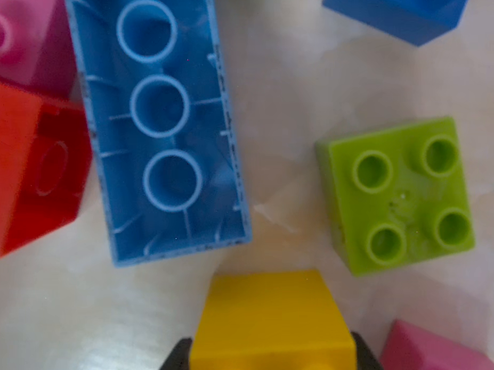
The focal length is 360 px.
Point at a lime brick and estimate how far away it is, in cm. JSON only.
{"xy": [394, 171], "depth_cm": 8.6}
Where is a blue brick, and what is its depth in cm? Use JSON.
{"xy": [162, 103], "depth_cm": 8.6}
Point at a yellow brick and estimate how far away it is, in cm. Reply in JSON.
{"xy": [273, 355], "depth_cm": 7.2}
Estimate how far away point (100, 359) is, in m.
0.106
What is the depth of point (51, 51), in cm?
8.6
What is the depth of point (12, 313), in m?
0.104
